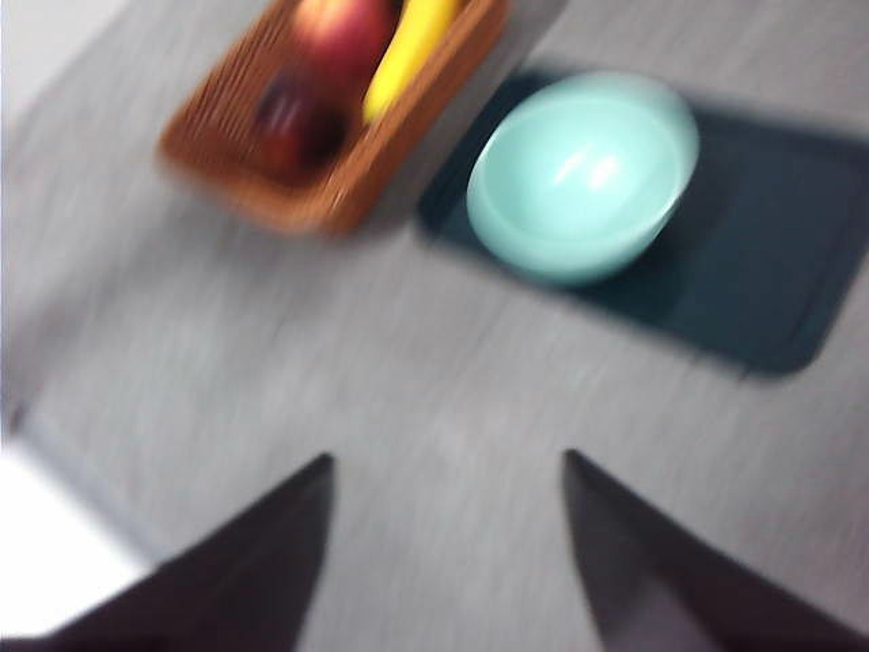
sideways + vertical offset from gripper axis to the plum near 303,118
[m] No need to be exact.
The gripper should go 0.10 metres left and 0.05 metres up.
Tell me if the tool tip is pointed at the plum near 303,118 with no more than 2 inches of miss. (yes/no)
No
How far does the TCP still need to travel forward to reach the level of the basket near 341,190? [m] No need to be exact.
Something like 0.30 metres.
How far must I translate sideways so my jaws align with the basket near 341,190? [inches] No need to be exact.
My estimate is 3 inches left.
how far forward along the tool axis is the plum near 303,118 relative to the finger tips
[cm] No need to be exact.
37 centimetres or so.
